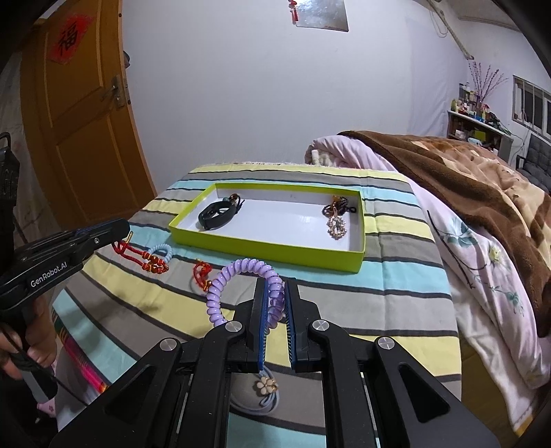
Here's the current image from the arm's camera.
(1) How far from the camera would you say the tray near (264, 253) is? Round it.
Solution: Around 26cm.
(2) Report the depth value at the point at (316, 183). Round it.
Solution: It's about 43cm away.
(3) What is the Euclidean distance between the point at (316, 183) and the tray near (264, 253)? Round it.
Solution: It's about 23cm.
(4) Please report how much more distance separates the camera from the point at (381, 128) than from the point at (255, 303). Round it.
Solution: Close to 132cm.
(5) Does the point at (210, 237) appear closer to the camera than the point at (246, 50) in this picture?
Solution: Yes.
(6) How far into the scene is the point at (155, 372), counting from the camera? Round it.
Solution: About 5cm from the camera.
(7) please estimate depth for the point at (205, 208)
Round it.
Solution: Around 38cm.
